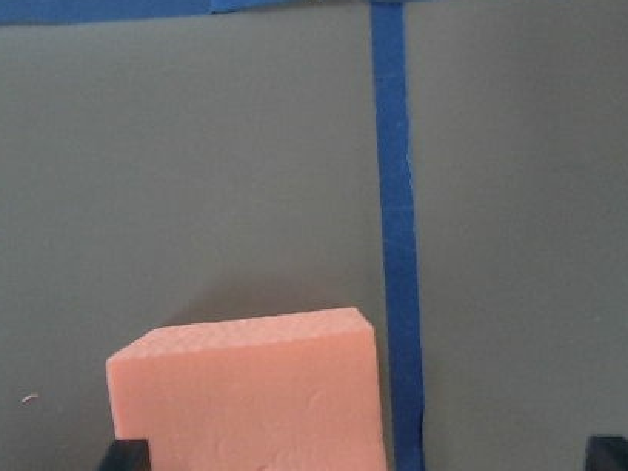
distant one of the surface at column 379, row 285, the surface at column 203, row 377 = surface at column 379, row 285
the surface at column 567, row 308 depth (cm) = 21.2
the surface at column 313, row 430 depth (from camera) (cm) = 14.9
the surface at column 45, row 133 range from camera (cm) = 20.7
